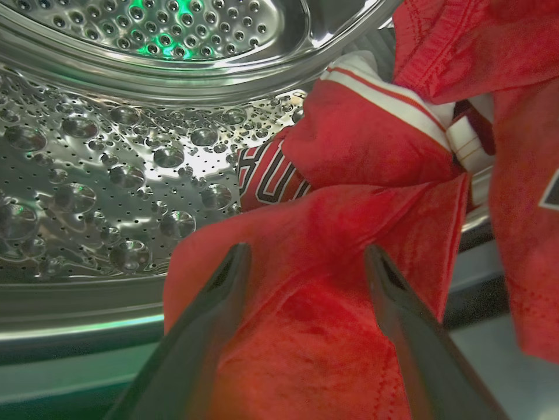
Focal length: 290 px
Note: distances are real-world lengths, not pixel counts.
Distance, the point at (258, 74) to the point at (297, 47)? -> 50 mm
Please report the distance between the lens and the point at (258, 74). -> 315 mm
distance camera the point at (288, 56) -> 311 mm
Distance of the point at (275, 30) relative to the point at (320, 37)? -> 47 mm
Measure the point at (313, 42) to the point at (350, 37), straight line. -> 39 mm
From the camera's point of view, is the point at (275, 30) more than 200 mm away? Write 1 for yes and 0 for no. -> 1
